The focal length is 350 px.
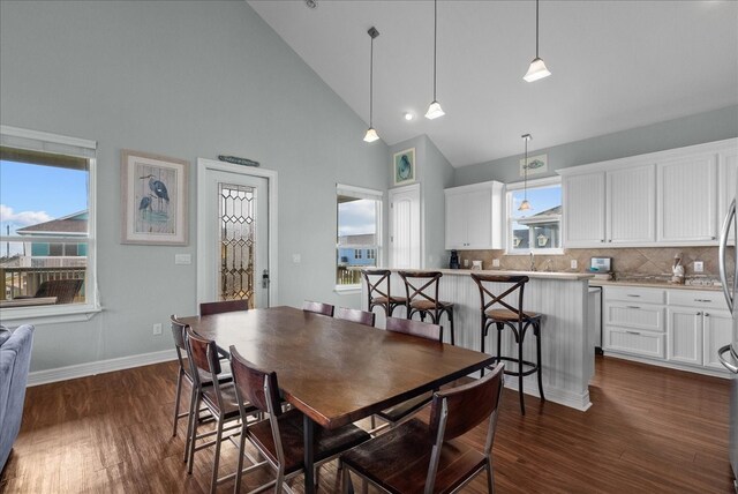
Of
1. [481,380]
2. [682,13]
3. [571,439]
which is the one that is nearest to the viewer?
[481,380]

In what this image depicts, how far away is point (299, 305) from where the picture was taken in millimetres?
5043

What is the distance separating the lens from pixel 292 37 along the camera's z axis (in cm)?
485

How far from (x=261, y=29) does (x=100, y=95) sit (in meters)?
2.22

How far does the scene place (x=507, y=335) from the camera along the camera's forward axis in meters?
3.22

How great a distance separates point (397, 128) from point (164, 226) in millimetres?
3738

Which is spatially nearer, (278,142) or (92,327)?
(92,327)

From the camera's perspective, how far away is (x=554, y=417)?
2596 millimetres

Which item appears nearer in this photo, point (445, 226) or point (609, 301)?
point (609, 301)

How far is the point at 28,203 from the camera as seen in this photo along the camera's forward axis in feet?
10.9

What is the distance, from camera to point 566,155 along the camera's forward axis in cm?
501

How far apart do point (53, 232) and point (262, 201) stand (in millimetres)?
2161

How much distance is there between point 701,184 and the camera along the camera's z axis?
12.3 ft

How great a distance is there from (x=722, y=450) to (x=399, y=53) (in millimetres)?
4761

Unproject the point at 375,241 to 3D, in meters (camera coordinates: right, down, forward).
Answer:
(0.11, -0.09, 6.10)

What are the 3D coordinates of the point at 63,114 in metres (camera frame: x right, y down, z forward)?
(-2.98, -1.29, 3.40)

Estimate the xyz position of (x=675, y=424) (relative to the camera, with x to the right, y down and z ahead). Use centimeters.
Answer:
(221, 128, 250)

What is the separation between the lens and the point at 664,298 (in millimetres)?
3705

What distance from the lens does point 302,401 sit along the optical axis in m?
1.16

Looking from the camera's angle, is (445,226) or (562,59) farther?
(445,226)

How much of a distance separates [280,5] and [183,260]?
3.42 m

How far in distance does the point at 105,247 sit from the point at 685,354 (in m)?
6.08

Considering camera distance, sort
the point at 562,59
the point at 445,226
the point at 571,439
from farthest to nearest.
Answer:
the point at 445,226 > the point at 562,59 > the point at 571,439
